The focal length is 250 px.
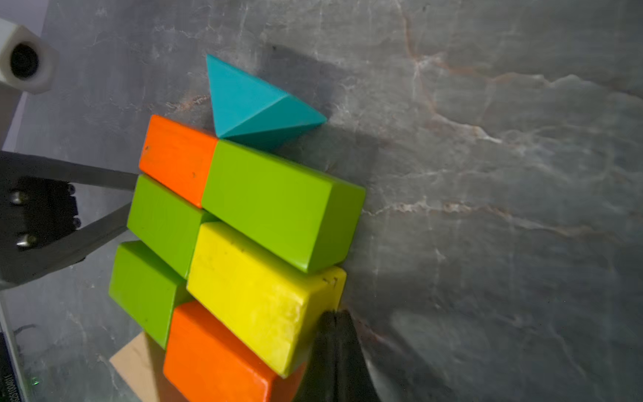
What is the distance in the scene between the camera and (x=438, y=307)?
8.8cm

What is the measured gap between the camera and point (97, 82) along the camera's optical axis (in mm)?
250

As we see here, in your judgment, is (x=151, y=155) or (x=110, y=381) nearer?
(x=151, y=155)

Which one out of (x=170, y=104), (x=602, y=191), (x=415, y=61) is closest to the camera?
(x=602, y=191)

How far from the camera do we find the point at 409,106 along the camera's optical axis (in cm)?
9.5

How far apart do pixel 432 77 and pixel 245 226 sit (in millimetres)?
89

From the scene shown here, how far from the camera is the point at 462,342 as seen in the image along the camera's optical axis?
85mm

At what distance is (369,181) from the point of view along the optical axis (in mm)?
103

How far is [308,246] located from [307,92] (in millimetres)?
74

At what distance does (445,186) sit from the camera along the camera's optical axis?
88 mm

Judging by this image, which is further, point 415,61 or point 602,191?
point 415,61

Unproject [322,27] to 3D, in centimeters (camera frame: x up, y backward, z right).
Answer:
(7.9, -11.7, 0.1)

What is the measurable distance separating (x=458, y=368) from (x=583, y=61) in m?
0.10

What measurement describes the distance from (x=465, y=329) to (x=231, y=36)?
184 mm

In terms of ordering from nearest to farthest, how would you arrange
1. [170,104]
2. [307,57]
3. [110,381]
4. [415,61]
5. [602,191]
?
[602,191], [415,61], [307,57], [170,104], [110,381]

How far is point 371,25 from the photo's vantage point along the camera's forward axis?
0.343ft

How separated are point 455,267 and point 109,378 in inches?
10.25

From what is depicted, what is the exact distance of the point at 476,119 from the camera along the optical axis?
8.4 centimetres

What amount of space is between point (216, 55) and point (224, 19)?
0.85 inches

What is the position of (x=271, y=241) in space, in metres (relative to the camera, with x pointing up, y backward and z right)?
(-0.013, -0.089, -0.017)

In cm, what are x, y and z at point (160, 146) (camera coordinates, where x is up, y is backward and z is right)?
(2.6, -12.6, -8.0)

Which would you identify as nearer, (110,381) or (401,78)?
(401,78)

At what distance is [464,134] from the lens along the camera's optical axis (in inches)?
3.37
